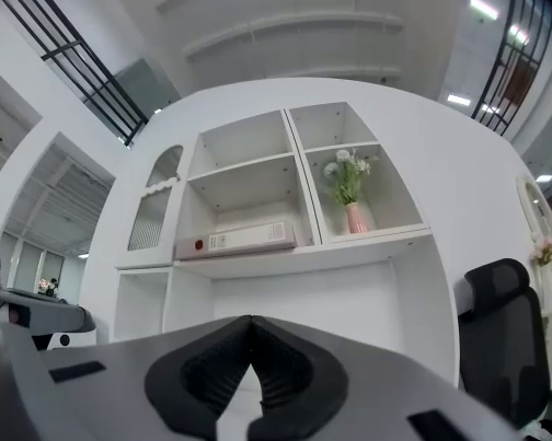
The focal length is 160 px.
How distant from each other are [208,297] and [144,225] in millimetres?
363

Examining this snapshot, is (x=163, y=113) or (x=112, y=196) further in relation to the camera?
(x=163, y=113)

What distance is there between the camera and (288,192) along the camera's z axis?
683mm

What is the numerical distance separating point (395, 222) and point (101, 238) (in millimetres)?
1847

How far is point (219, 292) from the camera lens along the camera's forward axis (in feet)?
1.93

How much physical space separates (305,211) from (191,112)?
1.85 metres

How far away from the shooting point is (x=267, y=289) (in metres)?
0.57

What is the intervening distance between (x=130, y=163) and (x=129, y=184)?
0.44m

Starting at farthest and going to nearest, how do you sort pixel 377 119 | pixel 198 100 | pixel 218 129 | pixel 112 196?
1. pixel 198 100
2. pixel 112 196
3. pixel 377 119
4. pixel 218 129

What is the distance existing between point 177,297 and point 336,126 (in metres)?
0.96

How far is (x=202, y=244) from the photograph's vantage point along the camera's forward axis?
39.4 centimetres

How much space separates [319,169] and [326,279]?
1.278 ft

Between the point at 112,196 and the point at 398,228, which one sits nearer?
the point at 398,228

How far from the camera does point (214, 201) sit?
0.69 m

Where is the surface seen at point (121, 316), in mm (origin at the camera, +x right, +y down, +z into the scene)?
(-535, 327, 369)

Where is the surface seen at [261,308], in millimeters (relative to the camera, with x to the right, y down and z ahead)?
(-48, 314, 542)

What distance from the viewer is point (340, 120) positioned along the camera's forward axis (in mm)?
721

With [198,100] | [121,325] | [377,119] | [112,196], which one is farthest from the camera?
[198,100]

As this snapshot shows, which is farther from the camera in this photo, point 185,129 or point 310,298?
point 185,129

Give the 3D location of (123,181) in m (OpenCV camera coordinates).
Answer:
(-1.465, -0.430, 1.217)

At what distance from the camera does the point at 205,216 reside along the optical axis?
64.6cm

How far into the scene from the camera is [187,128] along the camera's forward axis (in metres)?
1.31

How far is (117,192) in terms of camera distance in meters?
1.15
